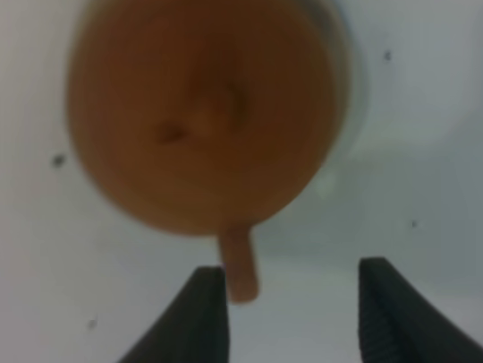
If the picture loses rows of pixels from its top, does the brown teapot at pixel (202, 107) outlast the handle at pixel (236, 250)? Return JSON. -> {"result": "no"}
Using the usual image convention with the origin at the top-left corner, which has a greater row index: the handle at pixel (236, 250) or the brown teapot at pixel (202, 107)? Return JSON. -> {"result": "the handle"}
